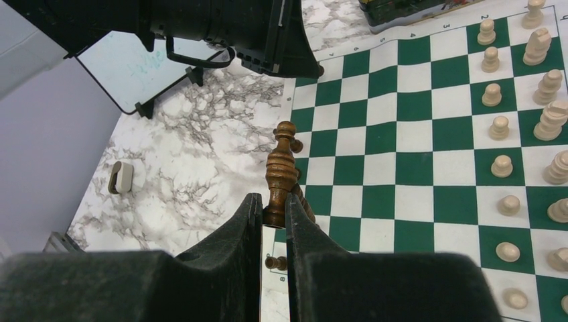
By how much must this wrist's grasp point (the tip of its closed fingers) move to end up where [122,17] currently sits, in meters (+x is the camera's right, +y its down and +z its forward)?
(-0.118, -0.128, 0.067)

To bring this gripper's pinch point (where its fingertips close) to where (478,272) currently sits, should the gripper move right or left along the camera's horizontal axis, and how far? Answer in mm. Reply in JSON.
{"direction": "right", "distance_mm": 27}

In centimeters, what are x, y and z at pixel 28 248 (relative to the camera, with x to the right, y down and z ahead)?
(-59.8, 19.9, 66.9)

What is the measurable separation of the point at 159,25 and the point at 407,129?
270 millimetres

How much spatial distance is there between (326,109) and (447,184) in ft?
0.580

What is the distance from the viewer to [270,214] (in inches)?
5.64

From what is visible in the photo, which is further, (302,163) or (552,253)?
(302,163)

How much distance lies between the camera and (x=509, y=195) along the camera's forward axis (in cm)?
26.0

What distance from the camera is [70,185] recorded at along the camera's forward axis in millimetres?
703

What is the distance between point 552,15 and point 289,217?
0.357 m

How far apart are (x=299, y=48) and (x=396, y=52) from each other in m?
0.126

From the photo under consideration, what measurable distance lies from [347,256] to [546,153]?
1.036 ft

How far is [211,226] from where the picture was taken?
1.442ft

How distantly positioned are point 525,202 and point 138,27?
357 mm

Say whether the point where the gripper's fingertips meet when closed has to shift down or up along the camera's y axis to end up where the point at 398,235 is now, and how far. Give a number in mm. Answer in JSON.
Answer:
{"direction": "down", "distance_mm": 56}

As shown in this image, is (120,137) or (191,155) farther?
(120,137)

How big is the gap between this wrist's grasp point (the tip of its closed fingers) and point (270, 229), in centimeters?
24.3

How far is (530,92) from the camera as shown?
27.5 centimetres

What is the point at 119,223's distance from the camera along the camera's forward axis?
57.0 centimetres

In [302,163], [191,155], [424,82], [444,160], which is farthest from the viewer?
[191,155]

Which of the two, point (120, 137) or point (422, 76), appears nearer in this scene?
point (422, 76)

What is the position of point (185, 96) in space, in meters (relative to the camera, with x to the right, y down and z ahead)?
(-0.202, -0.134, 0.584)

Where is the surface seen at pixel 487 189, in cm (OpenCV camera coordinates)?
(18.9, 2.5, 27.0)

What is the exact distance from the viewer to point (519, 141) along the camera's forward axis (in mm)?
268

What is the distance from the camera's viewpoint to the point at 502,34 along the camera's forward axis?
11.98 inches

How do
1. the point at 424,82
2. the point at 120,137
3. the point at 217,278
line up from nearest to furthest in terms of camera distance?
1. the point at 217,278
2. the point at 424,82
3. the point at 120,137

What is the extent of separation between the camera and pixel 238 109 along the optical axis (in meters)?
0.488
